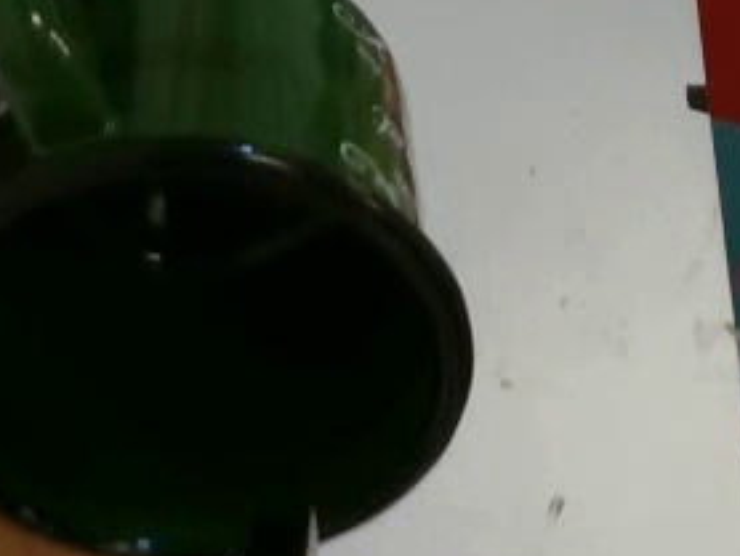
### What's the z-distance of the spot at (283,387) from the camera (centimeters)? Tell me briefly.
It's 29.0 cm away.

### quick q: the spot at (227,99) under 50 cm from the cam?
Yes.

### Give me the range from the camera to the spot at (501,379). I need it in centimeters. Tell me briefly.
Depth: 55.8 cm.

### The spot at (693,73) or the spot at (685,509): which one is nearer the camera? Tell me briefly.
Should be the spot at (685,509).

